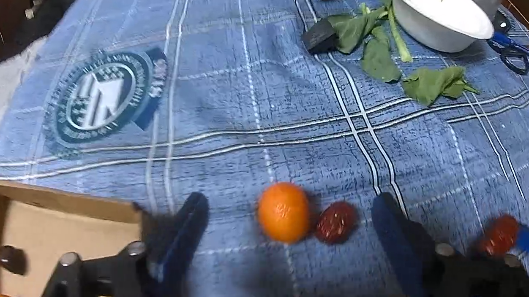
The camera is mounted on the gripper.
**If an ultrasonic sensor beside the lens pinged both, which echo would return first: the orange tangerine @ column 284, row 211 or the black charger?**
The orange tangerine

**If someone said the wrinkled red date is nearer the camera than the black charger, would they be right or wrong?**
Right

